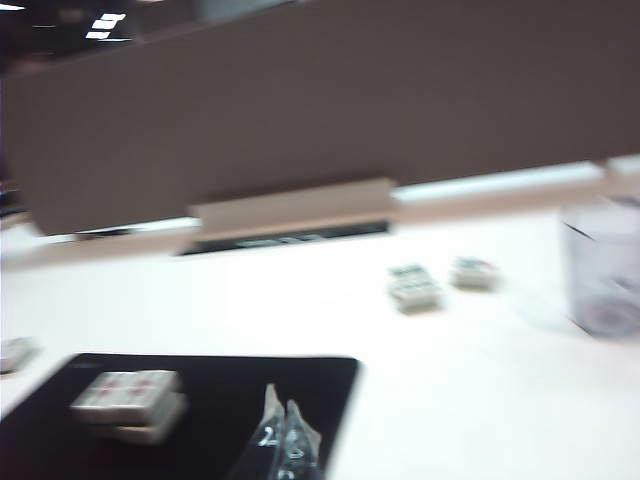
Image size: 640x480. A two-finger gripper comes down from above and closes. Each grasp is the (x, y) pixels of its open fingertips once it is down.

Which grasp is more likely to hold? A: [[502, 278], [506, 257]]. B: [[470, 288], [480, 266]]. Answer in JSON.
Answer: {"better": "B", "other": "finger_hits_object"}

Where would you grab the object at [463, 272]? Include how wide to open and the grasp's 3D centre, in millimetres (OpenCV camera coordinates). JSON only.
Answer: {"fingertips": [[444, 279], [505, 277]], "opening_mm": 64, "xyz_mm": [166, 44, 510]}

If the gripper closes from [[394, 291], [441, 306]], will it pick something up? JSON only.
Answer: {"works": false, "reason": "finger_hits_object"}

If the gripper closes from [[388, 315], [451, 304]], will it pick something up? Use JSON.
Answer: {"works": false, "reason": "slips"}

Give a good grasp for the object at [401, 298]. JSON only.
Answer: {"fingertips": [[383, 295], [441, 284]]}

